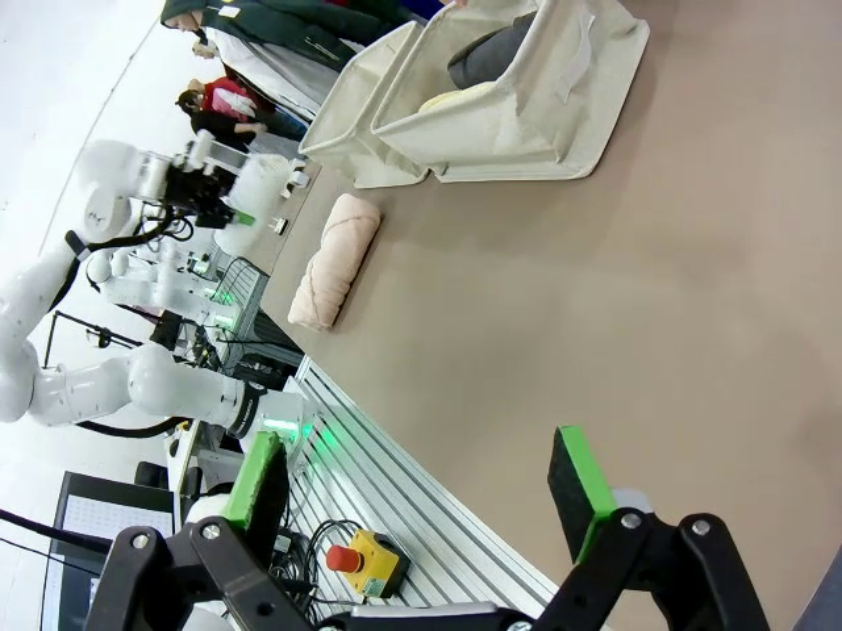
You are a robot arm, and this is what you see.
| the white towel located at x=351, y=224 overall length | 0.21 meters |
| point-to-point distance the white towel located at x=351, y=224–the dark grey towel located at x=480, y=62 | 0.31 meters |
| the dark grey towel located at x=480, y=62 range from camera | 0.49 meters |
